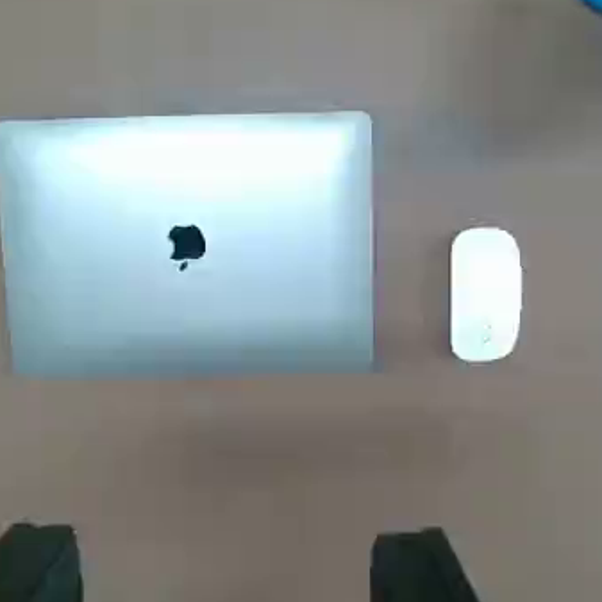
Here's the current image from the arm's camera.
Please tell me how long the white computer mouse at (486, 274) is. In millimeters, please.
113 mm.
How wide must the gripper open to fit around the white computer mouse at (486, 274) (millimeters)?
59 mm.
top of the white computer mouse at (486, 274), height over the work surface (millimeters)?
15 mm.
